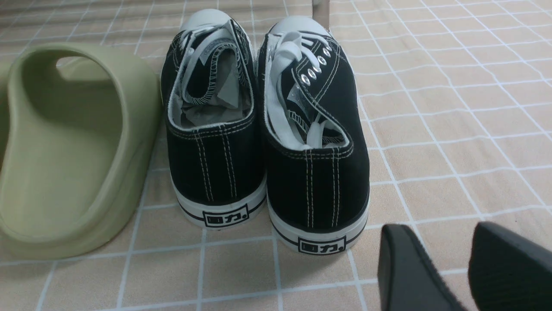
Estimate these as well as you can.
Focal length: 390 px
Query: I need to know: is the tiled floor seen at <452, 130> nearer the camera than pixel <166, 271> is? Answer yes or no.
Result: no
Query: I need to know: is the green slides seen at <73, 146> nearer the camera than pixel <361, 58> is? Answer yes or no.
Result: yes
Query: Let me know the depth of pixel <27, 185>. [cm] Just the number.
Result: 28.1
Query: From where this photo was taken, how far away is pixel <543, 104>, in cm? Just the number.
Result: 36.0
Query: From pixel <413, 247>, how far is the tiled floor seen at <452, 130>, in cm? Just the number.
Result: 27.0
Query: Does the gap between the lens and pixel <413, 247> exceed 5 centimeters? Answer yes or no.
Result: yes
